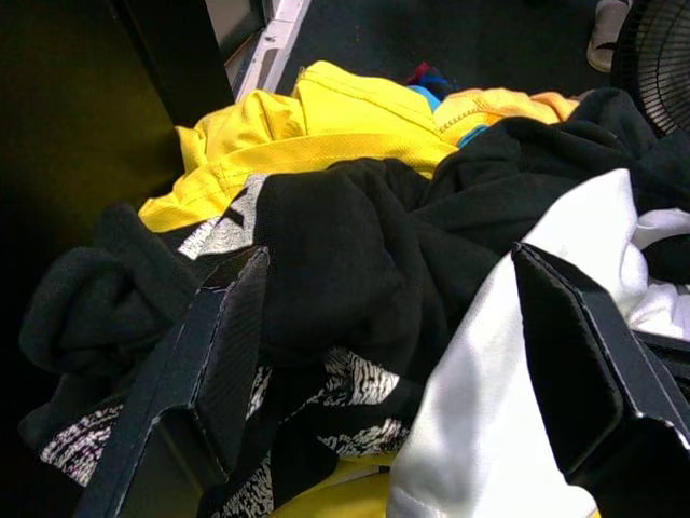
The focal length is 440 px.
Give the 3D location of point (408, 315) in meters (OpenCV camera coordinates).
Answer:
(0.019, 0.019, 0.146)

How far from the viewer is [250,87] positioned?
0.972m

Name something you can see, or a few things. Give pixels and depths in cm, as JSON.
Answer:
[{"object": "black garment", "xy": [356, 236], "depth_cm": 14.9}]

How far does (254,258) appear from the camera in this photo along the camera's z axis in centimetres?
10.2

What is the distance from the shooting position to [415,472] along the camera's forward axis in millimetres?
139

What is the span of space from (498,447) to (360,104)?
0.607 ft

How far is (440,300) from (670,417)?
0.103 m

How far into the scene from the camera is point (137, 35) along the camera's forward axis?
0.771ft

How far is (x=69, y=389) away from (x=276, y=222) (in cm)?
9.9

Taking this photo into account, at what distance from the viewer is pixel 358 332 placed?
0.147 metres

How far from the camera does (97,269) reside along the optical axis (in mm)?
149

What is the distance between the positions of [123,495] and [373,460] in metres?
0.140

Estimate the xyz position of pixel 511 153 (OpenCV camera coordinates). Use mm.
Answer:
(72, -46, 196)

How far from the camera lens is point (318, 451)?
6.60 inches

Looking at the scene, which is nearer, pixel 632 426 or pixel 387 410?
pixel 632 426

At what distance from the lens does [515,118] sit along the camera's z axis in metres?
0.208

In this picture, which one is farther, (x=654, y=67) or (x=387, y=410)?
(x=654, y=67)

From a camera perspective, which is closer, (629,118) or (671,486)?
(671,486)
